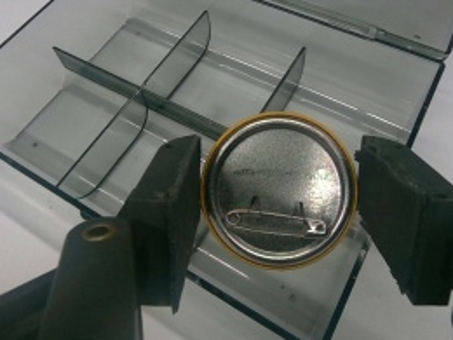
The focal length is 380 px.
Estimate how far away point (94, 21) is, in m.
0.218
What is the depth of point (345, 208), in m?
0.091
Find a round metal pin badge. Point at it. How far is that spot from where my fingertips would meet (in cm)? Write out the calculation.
Where the fingertips would meet: at (276, 164), depth ≈ 11.2 cm
Round metal pin badge: at (279, 182), depth ≈ 9.3 cm
Forward = object depth - fingertip depth = 9.3 - 11.2 = -1.9 cm
Right of the fingertips ≈ -0.1 cm
Down from the fingertips ≈ 0.3 cm
Straight-line distance = sqrt(forward^2 + right^2 + down^2) = sqrt((-1.9)^2 + (-0.1)^2 + 0.3^2) = 1.9 cm
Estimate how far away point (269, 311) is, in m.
0.153
